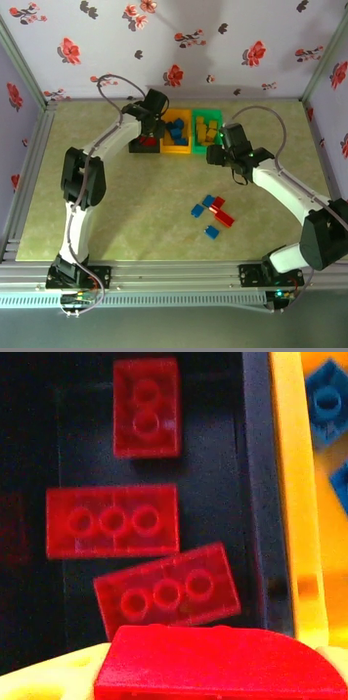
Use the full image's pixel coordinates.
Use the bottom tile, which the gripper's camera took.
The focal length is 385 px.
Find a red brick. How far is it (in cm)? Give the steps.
Pixel: (220, 693)
Edge pixels: (94, 690), (347, 690)
Apparent size = 347 - 94 = 253 px
Physical size ≈ 4.5 cm
Depth = focal length * physical size / apparent size = 385 * 4.5 / 253 = 6.8 cm
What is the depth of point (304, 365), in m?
0.191
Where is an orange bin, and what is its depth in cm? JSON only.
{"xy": [293, 512], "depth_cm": 12.8}
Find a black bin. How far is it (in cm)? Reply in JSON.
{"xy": [249, 483], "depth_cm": 13.3}
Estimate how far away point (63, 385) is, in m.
0.209
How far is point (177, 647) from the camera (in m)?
0.080
